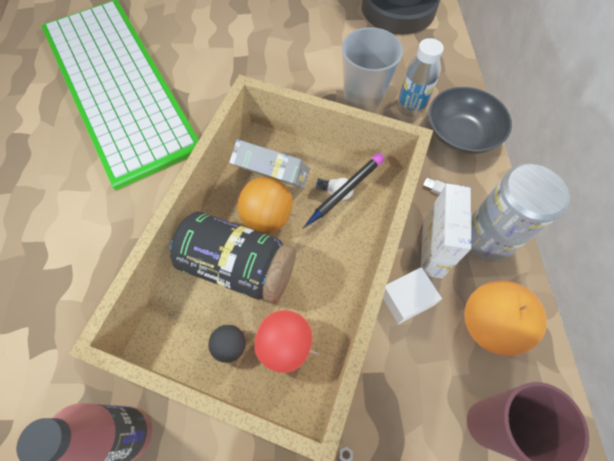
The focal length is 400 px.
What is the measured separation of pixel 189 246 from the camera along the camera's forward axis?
425 millimetres

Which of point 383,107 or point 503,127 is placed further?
point 383,107

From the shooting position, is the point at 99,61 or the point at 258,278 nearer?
the point at 258,278

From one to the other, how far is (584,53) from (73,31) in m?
0.987

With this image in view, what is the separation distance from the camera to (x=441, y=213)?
1.420ft

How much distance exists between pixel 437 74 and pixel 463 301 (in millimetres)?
295

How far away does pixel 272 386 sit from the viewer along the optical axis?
42.9 cm

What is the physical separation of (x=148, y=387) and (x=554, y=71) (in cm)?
106.6

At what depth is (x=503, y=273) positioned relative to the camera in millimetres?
488

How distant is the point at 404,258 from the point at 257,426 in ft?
0.854

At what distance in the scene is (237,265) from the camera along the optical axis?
41.7 cm

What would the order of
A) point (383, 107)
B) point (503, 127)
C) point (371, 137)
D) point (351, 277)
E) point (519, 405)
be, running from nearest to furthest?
point (519, 405) → point (351, 277) → point (371, 137) → point (503, 127) → point (383, 107)

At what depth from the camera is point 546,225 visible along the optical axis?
40.2 centimetres

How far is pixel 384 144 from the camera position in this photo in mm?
522

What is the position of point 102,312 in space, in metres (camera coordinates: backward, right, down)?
(-0.390, -0.200, 0.080)

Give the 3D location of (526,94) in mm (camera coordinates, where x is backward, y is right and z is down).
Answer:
(-1056, 582, -361)

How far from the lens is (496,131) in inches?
22.16

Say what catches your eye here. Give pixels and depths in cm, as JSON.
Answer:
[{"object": "box", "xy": [270, 164], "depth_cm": 46.6}, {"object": "ball", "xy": [226, 343], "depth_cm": 41.0}, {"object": "jar", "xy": [232, 257], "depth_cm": 41.8}, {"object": "can", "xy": [516, 211], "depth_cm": 39.3}]
